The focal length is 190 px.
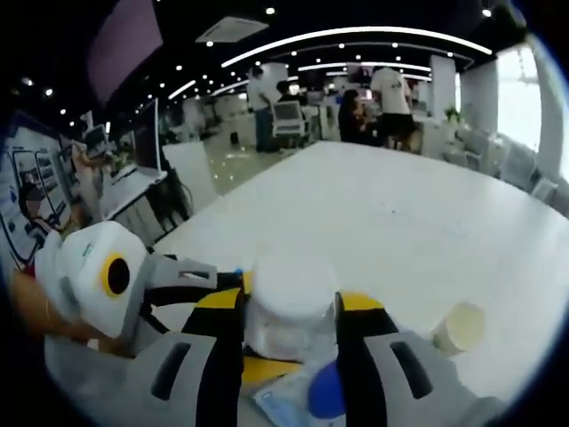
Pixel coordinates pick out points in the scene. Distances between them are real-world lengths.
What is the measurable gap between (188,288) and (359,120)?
96.22 inches

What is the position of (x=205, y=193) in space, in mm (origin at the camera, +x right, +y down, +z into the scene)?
(-934, -188, 1995)

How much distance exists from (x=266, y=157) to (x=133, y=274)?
357.3 centimetres

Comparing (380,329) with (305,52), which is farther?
(305,52)

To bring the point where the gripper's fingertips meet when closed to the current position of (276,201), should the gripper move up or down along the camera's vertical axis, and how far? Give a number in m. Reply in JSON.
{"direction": "up", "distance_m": 0.080}

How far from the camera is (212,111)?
4241 mm

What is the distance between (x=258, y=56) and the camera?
12.152 ft

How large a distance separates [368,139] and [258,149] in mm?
2116

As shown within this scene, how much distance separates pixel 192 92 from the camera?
12.629ft

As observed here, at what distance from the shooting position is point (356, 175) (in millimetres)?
627

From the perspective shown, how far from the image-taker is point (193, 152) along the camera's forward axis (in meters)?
1.766

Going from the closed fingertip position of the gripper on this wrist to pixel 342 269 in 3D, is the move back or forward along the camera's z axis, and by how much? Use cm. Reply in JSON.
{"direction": "forward", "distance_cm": 18.7}

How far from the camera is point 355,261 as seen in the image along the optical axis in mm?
325

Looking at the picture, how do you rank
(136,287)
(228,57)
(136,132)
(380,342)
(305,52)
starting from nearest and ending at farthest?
1. (380,342)
2. (136,287)
3. (136,132)
4. (228,57)
5. (305,52)

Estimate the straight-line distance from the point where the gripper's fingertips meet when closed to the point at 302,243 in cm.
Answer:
26.1

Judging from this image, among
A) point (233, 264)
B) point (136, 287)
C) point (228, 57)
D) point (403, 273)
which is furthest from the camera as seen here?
point (228, 57)

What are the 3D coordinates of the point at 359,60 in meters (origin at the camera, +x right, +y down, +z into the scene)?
(1.870, -3.910, 3.532)

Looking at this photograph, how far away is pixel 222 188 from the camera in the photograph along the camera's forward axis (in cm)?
259.5

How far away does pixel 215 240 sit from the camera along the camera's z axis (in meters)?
0.425

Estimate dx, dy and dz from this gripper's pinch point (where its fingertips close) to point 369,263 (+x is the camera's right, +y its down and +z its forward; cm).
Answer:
(13.8, 4.3, 18.8)

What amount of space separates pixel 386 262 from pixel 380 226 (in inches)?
4.26

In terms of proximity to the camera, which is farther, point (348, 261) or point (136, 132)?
point (136, 132)

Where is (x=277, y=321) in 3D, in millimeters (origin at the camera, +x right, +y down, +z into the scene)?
(-5, 57, 84)

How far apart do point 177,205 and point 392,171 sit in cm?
91.8

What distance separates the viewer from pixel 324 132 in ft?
11.315

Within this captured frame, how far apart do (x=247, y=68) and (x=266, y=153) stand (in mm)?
2721

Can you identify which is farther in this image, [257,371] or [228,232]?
[228,232]
